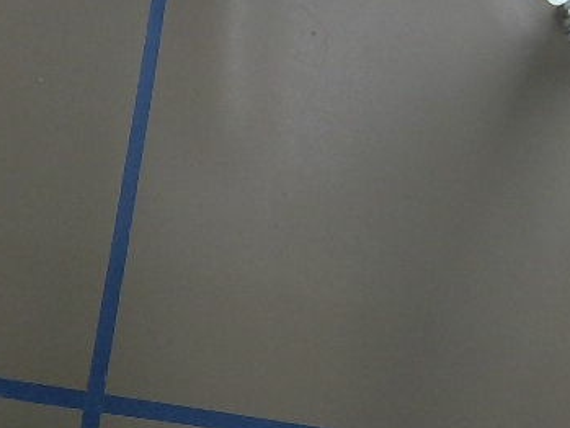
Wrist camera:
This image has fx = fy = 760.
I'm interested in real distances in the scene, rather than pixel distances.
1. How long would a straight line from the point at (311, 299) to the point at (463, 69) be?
9.8 in
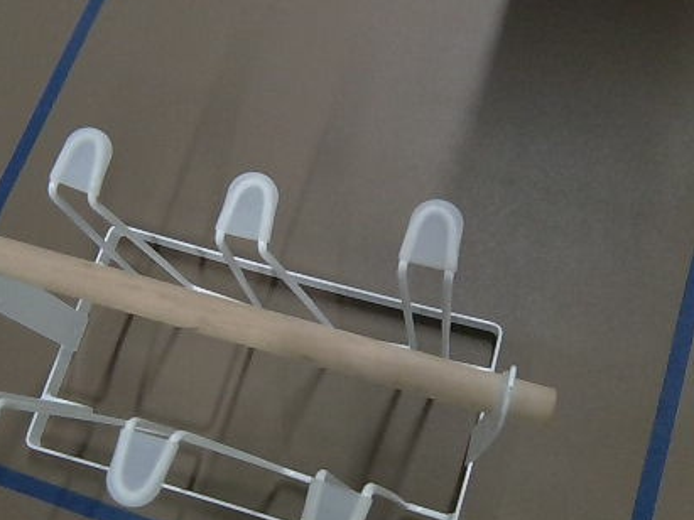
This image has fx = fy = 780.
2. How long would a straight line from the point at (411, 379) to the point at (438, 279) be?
7.8 in
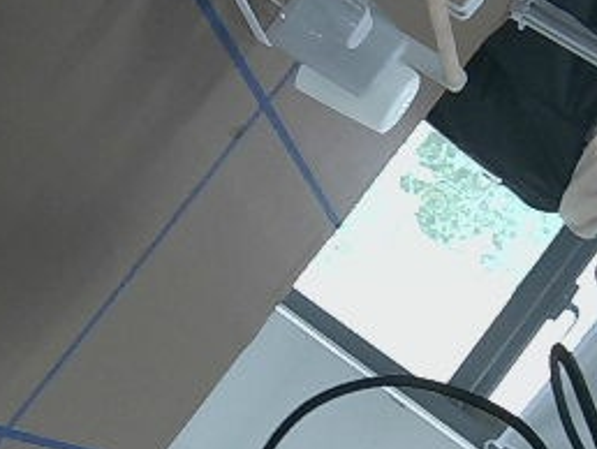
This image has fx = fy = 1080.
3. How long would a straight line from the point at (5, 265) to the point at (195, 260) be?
11.7 in
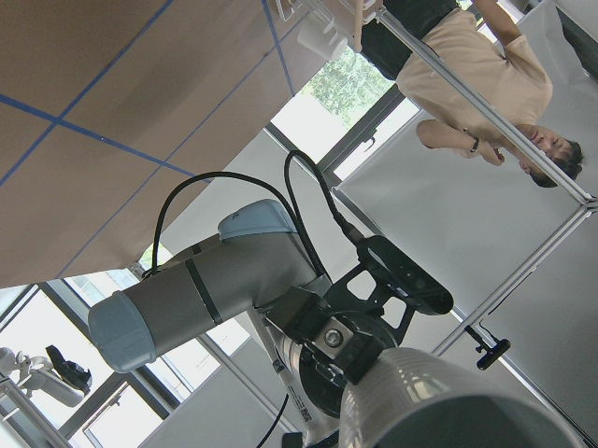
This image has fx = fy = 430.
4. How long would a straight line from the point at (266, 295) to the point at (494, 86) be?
65.6 in
